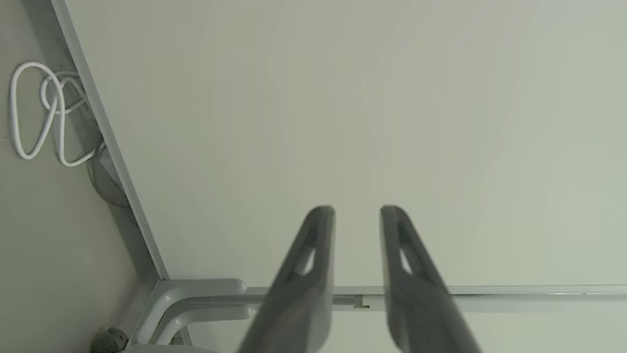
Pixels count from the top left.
Query: How far into the scene is point (368, 306), counting from the camera?
Result: About 96.0 centimeters
Query: Estimate the distance from the camera to point (328, 131).
Result: About 74.8 centimeters
Query: Would you say point (589, 250) is behind point (506, 351), depth-wise, from the camera's view?
Result: No
Query: i need the depth for point (220, 36)
Result: About 68.9 centimeters
Query: How far back from the lens is point (140, 205)?
Result: About 89.3 centimeters
Query: i need the depth for point (37, 81)
Result: About 75.2 centimeters
